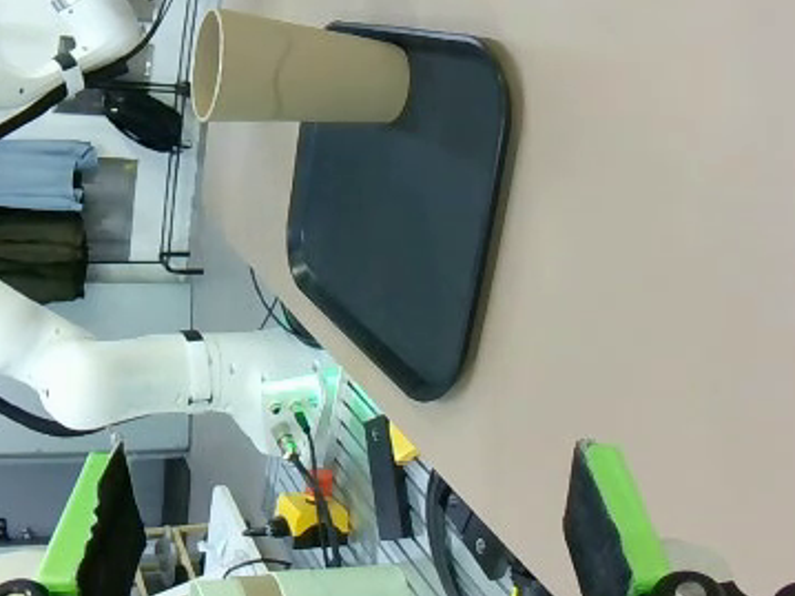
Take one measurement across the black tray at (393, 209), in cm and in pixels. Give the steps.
Actual size ≈ 26.4 cm
Edges: (372, 359), (419, 33)
Size in the image = √((419 - 372)² + (359 - 33)²) = 329 px
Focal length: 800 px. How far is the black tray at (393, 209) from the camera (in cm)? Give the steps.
Distance = focal length × actual size / size in the image = 800 × 26.4 / 329 = 64.2 cm
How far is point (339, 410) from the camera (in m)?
1.052
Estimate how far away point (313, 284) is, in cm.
78.2
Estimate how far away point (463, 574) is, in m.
0.793
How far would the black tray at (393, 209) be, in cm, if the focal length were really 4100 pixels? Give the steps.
Distance = focal length × actual size / size in the image = 4100 × 26.4 / 329 = 329.0 cm
